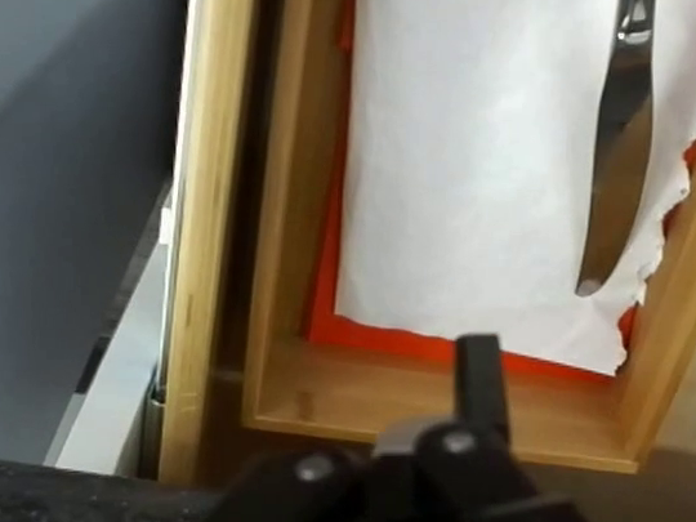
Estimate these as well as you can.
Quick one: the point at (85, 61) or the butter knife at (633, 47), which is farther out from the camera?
The more distant is the point at (85, 61).
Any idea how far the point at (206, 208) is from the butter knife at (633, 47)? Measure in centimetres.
My estimate is 15 cm.
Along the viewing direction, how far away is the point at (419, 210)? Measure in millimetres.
Close to 355 mm.
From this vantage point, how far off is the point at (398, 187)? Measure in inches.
14 in, roughly.
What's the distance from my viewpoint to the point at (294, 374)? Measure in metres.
I'd say 0.37 m.
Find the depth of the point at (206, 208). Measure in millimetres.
It's roughly 293 mm from the lens.
